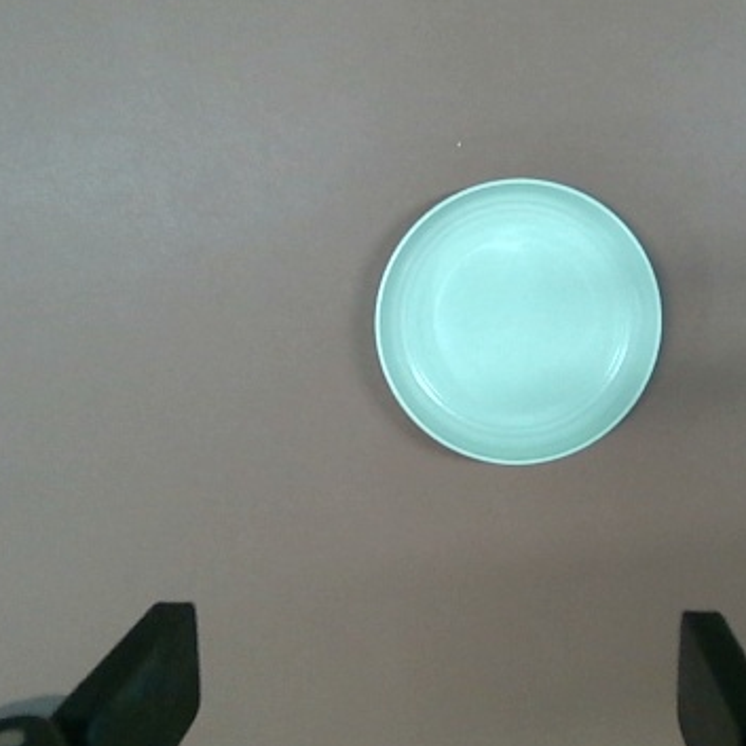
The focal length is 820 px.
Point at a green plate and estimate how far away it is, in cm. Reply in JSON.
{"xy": [518, 307], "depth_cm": 53.1}
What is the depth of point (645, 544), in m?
0.556
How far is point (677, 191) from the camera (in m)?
0.521
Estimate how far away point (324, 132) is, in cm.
51.4
